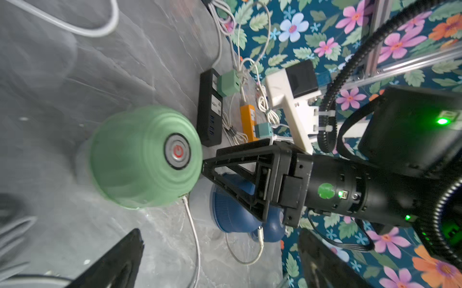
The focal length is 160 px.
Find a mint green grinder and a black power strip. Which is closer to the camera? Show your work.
Mint green grinder: pixel (156, 155), depth ~ 12.1 cm
Black power strip: pixel (209, 128), depth ~ 31.2 cm
Compare the depths: 12.1 < 31.2
Answer: mint green grinder
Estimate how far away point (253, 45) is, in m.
0.558
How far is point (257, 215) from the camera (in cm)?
15.7
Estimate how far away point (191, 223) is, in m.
0.278
